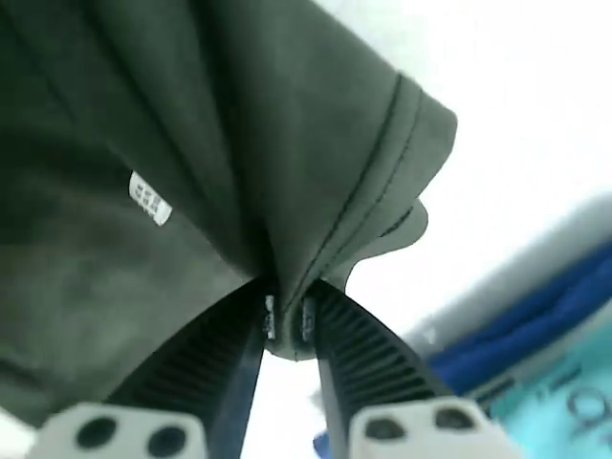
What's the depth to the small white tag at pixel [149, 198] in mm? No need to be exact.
154 mm.
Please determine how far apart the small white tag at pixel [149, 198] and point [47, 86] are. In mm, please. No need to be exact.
47 mm.
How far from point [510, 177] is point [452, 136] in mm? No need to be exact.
26 mm.
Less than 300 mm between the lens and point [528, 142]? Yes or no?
Yes.
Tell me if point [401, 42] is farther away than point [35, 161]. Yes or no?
No.
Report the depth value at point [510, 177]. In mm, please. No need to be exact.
149 mm.
